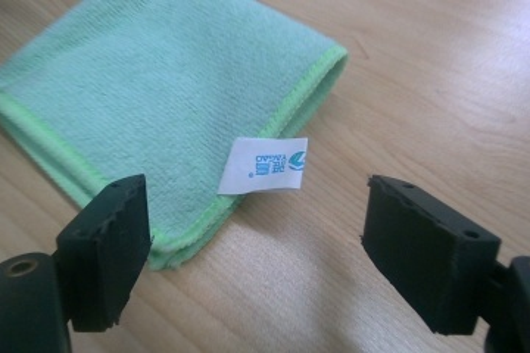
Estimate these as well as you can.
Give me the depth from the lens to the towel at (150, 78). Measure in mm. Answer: 138 mm
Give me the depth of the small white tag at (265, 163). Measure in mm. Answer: 102 mm
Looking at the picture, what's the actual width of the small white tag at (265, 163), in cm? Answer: 1.7 cm
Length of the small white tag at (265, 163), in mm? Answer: 25 mm
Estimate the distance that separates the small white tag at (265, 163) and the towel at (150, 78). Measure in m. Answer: 0.070 m
